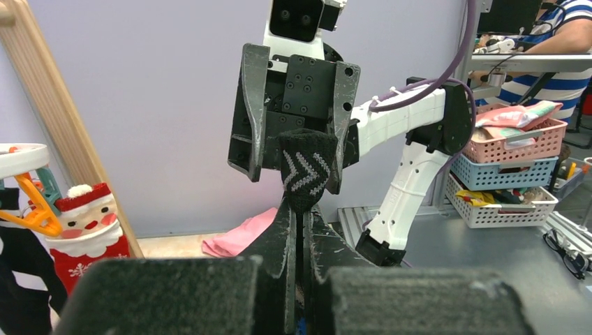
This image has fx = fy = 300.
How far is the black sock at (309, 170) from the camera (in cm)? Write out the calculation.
True span ≈ 2.0 cm
Endpoints: (281, 173), (329, 169)
Apparent span = sqrt((329 - 281)^2 + (173 - 169)^2) = 48 px
Distance = focal length * true span / apparent span = 300 * 2.0 / 48 = 12.5 cm
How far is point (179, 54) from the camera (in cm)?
71.0
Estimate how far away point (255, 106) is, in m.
0.22
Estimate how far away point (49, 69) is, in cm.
38.0
